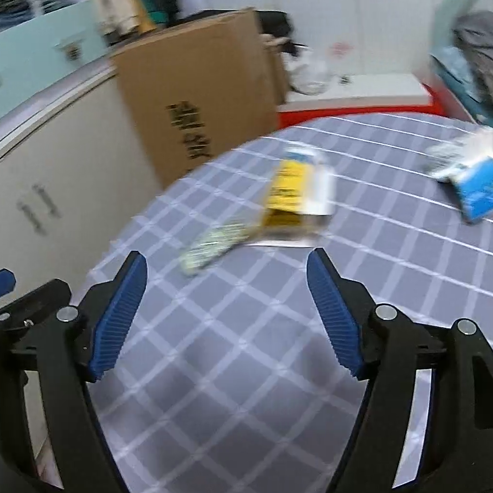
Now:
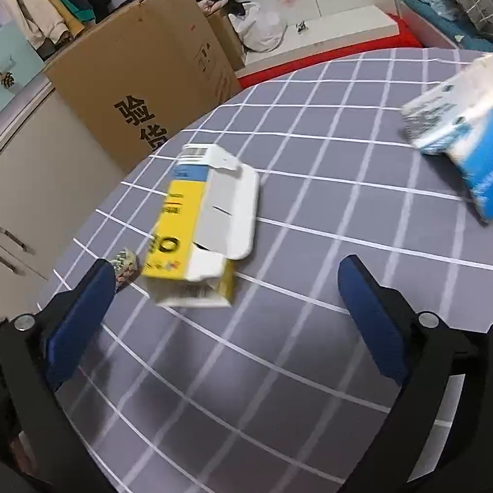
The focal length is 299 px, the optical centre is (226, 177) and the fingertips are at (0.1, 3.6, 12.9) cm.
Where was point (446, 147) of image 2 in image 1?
[451, 178]
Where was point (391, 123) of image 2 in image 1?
[417, 161]
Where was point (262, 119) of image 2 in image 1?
[326, 142]
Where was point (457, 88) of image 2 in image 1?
[467, 146]
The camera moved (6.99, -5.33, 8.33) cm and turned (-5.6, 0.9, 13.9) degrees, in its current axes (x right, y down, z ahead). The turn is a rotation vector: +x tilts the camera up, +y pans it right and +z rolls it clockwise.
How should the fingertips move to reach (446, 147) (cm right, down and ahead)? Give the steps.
Match in image 1: (451, 178)
Lens distortion: too large to triangulate
Depth by eye ≈ 13.0 cm
Right of the camera ≈ 11.9 cm
Down from the camera ≈ -1.6 cm
Offset = (right, down, depth) − fingertips = (11.9, -1.6, 13.0) − (0.1, 3.6, 12.9) = (11.8, -5.2, 0.1) cm
Between the fingers? no
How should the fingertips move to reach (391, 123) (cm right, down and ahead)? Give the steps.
Match in image 1: (417, 161)
Lens distortion: too large to triangulate
Depth by eye ≈ 18.8 cm
Right of the camera ≈ 11.7 cm
Down from the camera ≈ -3.9 cm
Offset = (right, down, depth) − fingertips = (11.7, -3.9, 18.8) − (0.1, 3.6, 12.9) = (11.6, -7.5, 5.9) cm
Between the fingers? no
